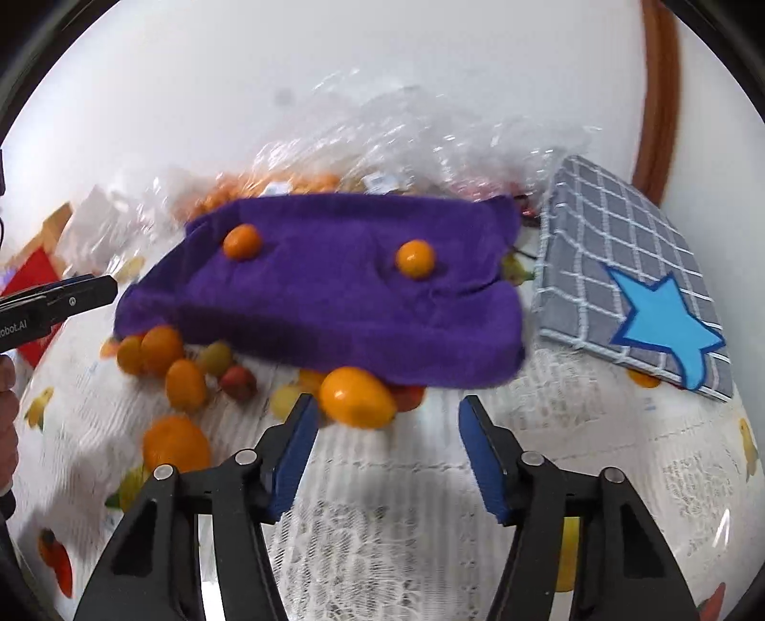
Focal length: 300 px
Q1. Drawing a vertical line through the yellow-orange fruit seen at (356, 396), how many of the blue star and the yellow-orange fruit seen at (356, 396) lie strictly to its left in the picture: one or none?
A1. none

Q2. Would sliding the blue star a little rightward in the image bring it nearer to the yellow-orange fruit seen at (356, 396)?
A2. no

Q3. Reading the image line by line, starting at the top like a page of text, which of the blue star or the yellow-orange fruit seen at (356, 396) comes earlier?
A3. the blue star

